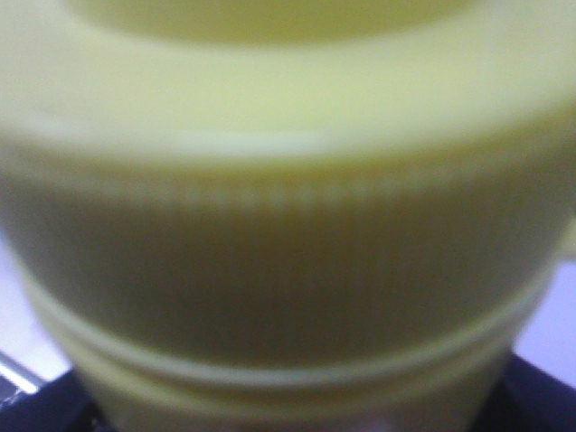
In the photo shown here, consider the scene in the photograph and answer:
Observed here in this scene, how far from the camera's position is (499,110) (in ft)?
0.873

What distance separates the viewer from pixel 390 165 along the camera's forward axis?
0.460ft

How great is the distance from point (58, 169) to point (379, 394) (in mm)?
152

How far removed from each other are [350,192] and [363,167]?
14 millimetres

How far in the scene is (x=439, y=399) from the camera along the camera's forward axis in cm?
7.2

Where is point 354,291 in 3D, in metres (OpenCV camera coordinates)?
(0.015, 0.017, 0.100)

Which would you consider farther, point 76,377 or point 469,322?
point 469,322

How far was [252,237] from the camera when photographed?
0.106 m

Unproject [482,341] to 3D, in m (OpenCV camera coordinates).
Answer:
(0.035, 0.023, 0.082)

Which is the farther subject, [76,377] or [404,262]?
[404,262]

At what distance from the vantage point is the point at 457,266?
5.29 inches

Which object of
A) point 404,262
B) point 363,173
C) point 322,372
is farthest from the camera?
point 363,173

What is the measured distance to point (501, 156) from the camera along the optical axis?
20.3cm

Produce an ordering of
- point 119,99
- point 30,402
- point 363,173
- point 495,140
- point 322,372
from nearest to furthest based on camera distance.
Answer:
1. point 30,402
2. point 322,372
3. point 363,173
4. point 495,140
5. point 119,99

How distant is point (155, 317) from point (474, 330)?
0.075m

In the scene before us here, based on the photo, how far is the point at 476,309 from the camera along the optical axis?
138 millimetres

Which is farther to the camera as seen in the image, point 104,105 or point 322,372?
point 104,105

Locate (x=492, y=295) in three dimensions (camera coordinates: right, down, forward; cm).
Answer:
(10.7, 4.2, 23.7)

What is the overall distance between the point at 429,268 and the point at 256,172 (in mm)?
54

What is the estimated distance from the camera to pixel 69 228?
5.10 inches

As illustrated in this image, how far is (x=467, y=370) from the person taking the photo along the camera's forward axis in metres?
0.071

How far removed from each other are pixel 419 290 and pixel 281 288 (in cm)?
3.5

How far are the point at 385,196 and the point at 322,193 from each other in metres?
0.019
